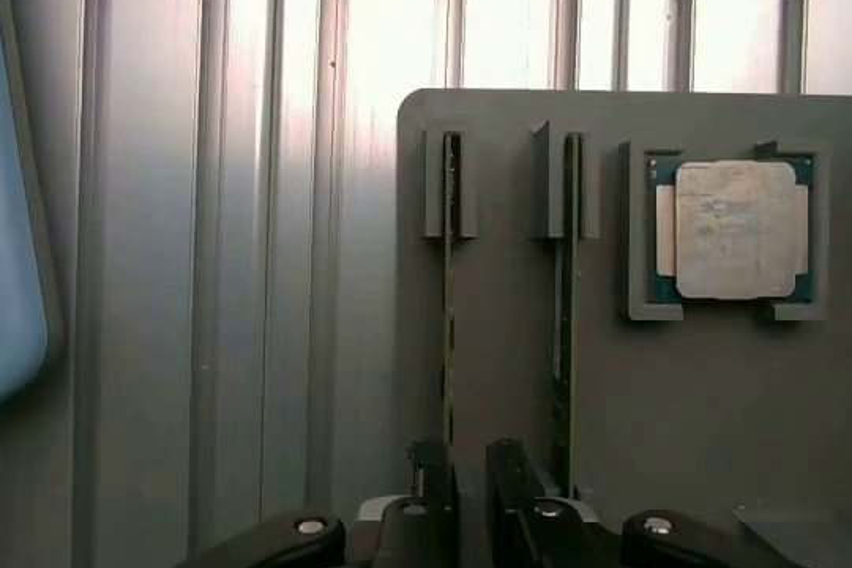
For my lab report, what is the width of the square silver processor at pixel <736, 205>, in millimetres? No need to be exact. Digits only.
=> 39
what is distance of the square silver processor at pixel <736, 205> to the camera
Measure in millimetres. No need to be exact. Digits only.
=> 193
